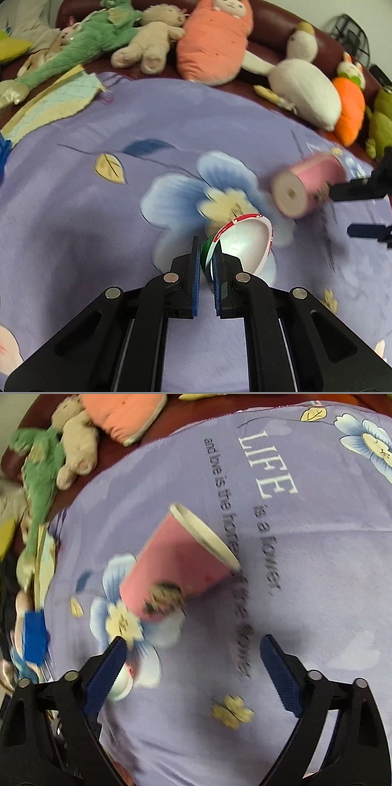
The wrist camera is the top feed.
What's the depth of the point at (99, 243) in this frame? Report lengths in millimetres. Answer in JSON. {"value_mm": 140}
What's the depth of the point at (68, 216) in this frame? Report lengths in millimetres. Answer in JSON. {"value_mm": 144}
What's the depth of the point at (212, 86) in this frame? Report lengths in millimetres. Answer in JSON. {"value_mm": 521}
